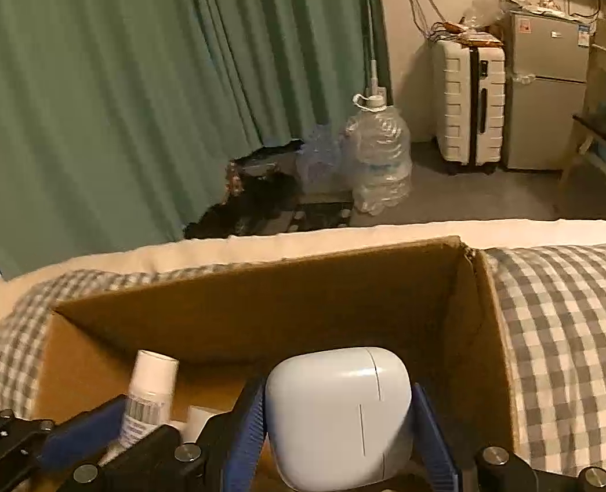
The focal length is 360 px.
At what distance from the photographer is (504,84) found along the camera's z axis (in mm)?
1229

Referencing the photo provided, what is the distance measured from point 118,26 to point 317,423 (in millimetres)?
1427

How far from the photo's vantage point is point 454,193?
1431 mm

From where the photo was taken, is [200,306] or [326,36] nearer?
[200,306]

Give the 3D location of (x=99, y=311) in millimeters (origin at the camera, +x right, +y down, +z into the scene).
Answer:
(-109, 31, 166)

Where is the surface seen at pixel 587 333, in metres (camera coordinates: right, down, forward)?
(0.174, 0.049, 0.164)

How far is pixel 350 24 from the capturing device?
153.5 centimetres

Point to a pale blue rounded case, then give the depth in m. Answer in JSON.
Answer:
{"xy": [340, 420], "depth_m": 0.103}

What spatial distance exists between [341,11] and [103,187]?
134.5 centimetres

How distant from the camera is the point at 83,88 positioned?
0.89 meters

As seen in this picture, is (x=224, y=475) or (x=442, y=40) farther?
(x=442, y=40)

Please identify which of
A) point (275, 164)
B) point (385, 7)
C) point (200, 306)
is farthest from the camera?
point (275, 164)

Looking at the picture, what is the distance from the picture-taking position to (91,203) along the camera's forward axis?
965 mm

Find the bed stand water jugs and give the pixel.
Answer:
(377, 153)

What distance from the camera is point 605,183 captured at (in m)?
1.30

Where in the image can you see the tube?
(151, 397)

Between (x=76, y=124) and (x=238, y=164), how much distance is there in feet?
3.48

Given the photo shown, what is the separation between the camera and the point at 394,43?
5.125 ft

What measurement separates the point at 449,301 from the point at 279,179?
1582 millimetres

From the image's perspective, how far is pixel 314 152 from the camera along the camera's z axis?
65.93 inches
